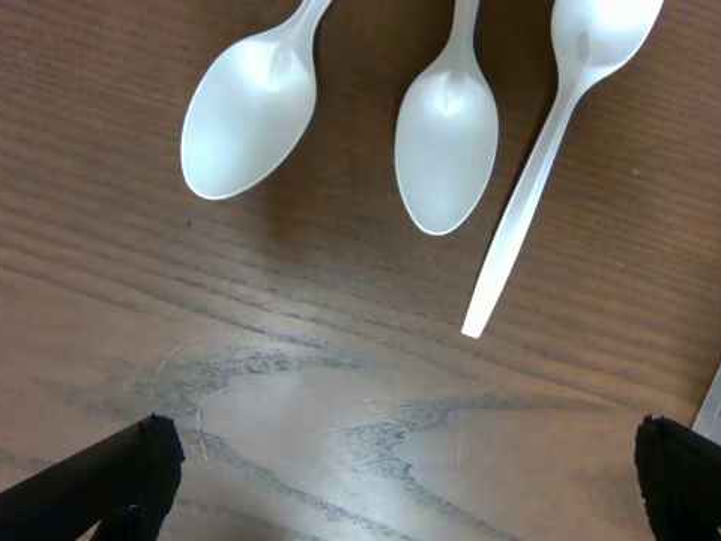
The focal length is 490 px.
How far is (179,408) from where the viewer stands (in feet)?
0.66

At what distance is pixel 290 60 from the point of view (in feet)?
0.56

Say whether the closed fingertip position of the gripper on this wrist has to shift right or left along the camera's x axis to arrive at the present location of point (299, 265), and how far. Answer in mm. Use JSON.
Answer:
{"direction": "left", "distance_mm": 30}

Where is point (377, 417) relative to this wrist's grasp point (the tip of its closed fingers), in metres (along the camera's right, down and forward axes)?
(0.000, 0.027, 0.108)

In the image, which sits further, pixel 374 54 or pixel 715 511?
pixel 374 54

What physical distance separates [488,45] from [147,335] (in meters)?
0.17

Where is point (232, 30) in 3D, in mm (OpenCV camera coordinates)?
(-45, -85, 176)

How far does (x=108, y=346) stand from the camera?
7.72 inches

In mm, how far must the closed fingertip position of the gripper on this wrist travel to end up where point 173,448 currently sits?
44

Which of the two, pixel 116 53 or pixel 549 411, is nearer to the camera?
pixel 116 53

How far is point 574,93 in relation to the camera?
17.8cm

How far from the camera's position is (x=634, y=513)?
0.21 m

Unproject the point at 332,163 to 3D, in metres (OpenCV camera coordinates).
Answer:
(-0.010, -0.040, 0.185)

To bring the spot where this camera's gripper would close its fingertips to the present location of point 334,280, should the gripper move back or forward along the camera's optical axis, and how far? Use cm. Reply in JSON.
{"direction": "forward", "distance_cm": 9.8}

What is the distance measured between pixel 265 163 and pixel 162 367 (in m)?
0.09

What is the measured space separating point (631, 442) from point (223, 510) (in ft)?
0.59

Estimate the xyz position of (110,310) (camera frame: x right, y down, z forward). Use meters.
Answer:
(-0.095, 0.015, 0.194)

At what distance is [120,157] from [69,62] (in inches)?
1.38

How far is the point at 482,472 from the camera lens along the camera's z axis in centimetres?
20.9

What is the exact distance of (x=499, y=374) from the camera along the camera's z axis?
201 mm

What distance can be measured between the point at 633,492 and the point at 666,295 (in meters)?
0.09

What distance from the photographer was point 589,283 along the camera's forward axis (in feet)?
0.64

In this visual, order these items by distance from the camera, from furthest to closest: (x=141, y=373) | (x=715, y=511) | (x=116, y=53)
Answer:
(x=141, y=373) > (x=116, y=53) > (x=715, y=511)

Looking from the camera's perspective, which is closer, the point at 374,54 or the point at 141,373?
the point at 374,54

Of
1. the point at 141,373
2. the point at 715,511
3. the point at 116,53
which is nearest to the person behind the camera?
the point at 715,511

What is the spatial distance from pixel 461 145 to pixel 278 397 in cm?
12.2

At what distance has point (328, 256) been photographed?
0.627ft
